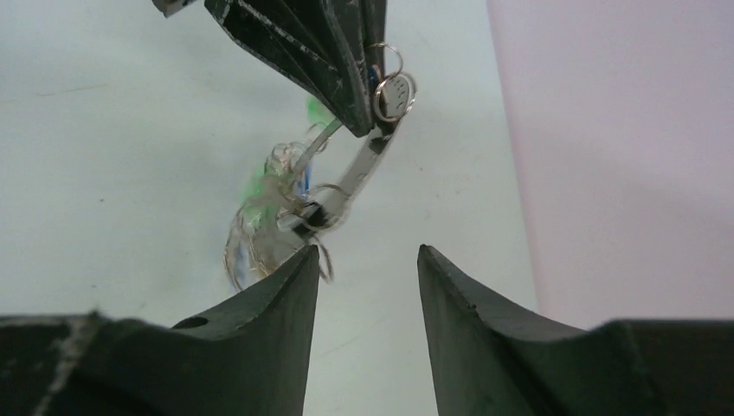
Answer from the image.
From the camera's viewpoint, the farther of the spot at x=81, y=52 and the spot at x=690, y=376 is the spot at x=81, y=52.
The depth at the spot at x=689, y=305 is 21.1in.
The spot at x=403, y=382 appears at a camera distance of 17.3in.
The actual distance between the spot at x=154, y=373 and the spot at x=689, y=305 is close to 27.7in.
The depth at the spot at x=589, y=371 is 1.6in.
